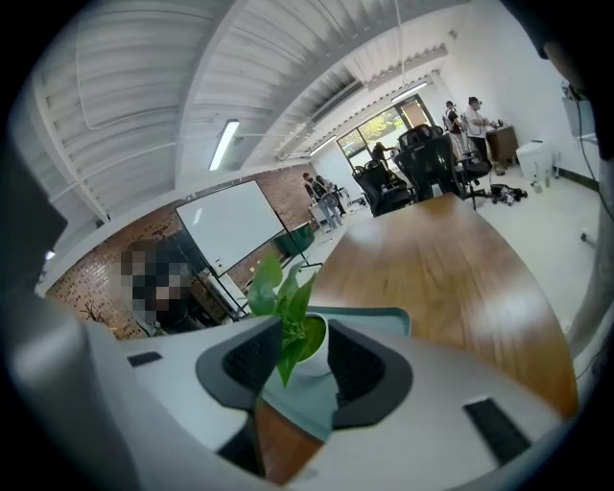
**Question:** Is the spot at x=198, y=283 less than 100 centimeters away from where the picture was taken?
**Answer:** nope

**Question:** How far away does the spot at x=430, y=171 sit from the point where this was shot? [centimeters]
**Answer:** 91.9 centimeters

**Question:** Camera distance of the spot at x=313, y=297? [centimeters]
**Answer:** 44.4 centimeters

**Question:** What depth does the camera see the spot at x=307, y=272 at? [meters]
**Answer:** 2.460 meters

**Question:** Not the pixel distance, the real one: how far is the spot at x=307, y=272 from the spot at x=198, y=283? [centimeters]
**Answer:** 187.8 centimeters

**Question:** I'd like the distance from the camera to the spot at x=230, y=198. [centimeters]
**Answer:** 170.4 centimeters

